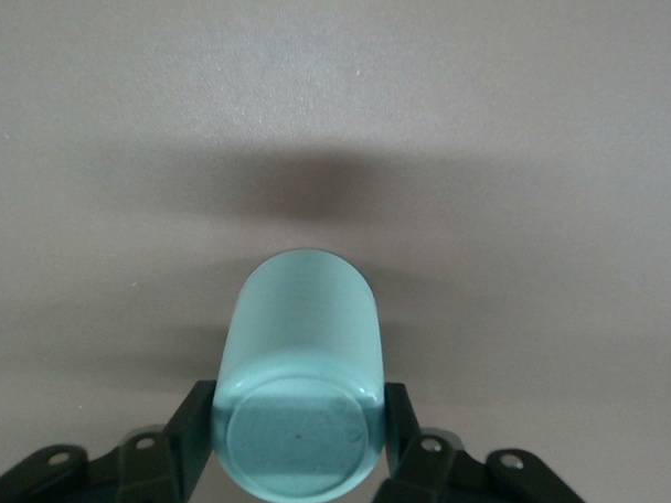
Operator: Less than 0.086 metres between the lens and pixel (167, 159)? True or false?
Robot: False.
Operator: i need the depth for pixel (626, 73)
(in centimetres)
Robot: 18.6
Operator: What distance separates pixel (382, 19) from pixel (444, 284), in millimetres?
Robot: 121
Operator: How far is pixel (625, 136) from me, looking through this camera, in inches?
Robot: 7.6
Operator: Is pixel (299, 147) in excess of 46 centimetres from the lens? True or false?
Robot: False.
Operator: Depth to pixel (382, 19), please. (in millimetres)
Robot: 176
